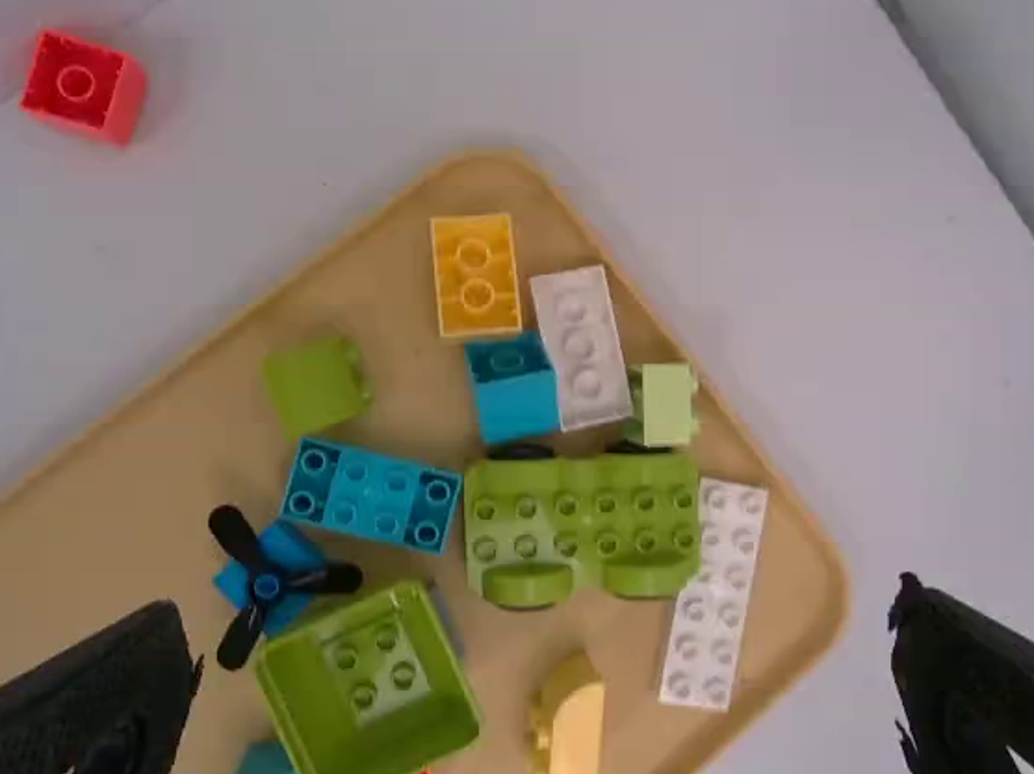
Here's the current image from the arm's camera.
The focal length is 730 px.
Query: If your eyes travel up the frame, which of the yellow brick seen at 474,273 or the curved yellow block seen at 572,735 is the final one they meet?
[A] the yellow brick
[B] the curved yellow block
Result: [A] the yellow brick
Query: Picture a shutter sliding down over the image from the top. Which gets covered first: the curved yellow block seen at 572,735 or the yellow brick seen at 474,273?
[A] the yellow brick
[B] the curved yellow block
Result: [A] the yellow brick
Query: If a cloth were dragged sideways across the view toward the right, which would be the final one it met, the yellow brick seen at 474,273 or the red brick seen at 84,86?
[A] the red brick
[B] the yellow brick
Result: [B] the yellow brick
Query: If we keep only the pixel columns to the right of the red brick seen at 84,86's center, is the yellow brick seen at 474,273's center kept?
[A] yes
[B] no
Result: [A] yes
